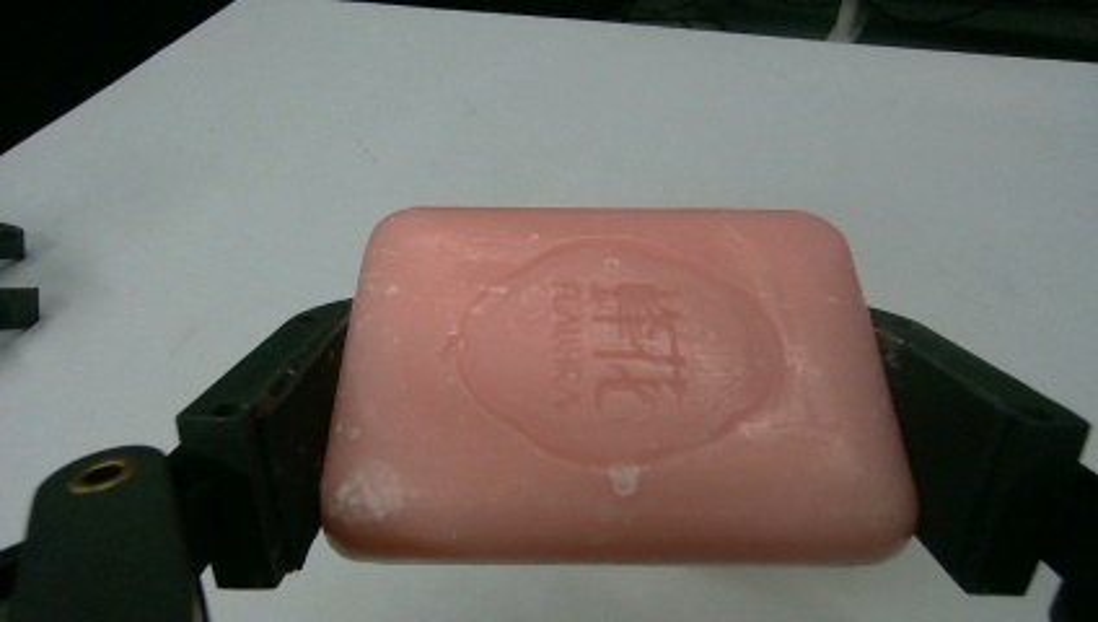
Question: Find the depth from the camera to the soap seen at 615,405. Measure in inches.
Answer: 2.8 inches, roughly.

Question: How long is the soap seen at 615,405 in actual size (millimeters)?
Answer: 73 millimeters.

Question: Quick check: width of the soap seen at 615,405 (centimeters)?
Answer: The soap seen at 615,405: about 4.9 centimeters.

